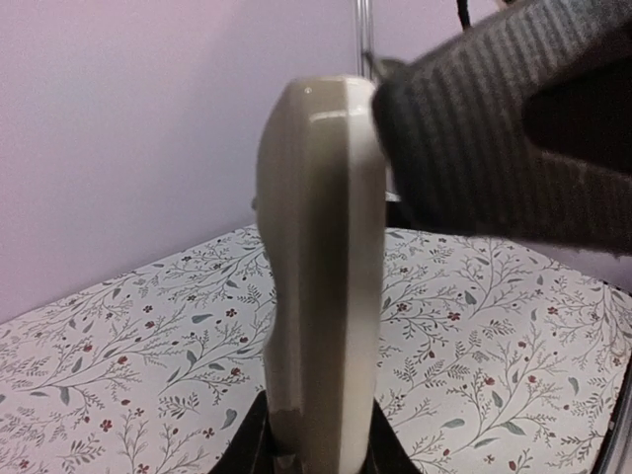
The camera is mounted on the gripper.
the spot at pixel <119, 276> or the spot at pixel <472, 343> in front - the spot at pixel <472, 343>
the spot at pixel <229, 280> depth estimate - 53.8cm
estimated depth of the spot at pixel <152, 51> - 48.2cm
closer: the spot at pixel <164, 102> or the spot at pixel <76, 58> - the spot at pixel <76, 58>
Distance (the spot at pixel <76, 58>, the spot at pixel <468, 298>) - 72.2cm
